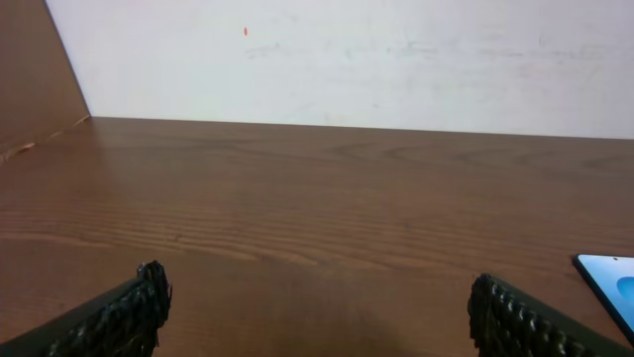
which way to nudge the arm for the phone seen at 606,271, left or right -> It's right for the phone seen at 606,271.
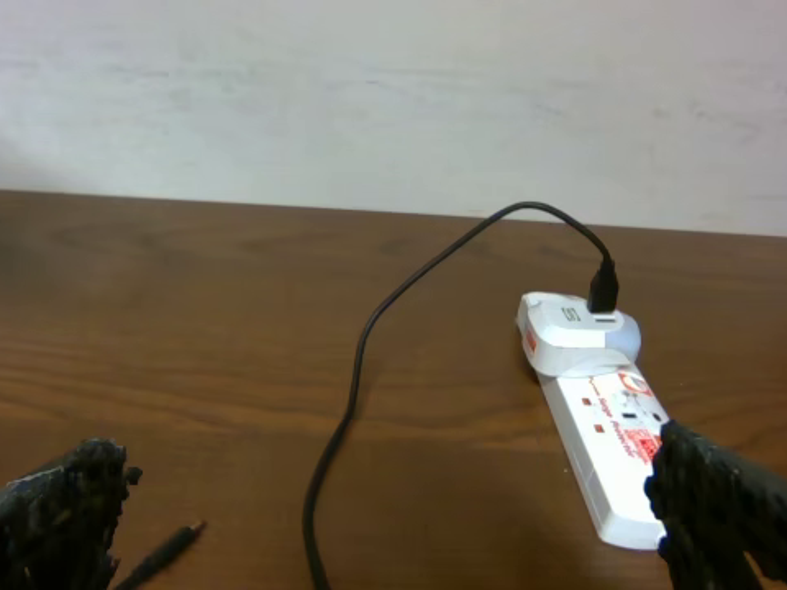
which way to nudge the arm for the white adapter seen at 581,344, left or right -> It's right for the white adapter seen at 581,344.
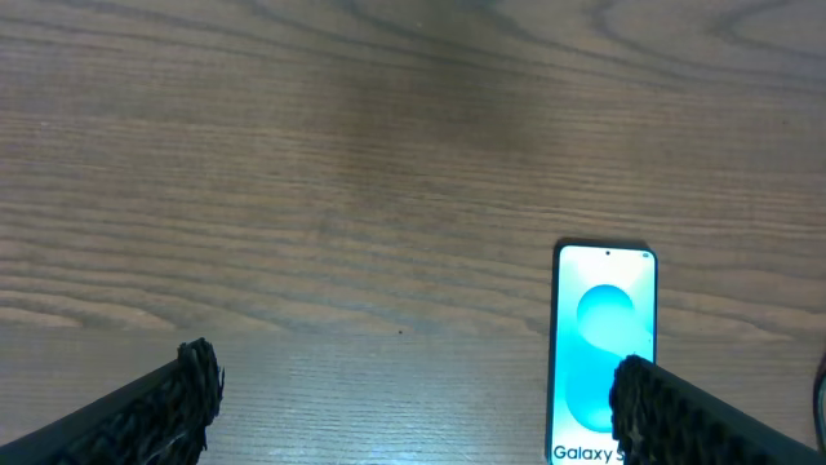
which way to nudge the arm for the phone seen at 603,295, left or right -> It's right for the phone seen at 603,295.
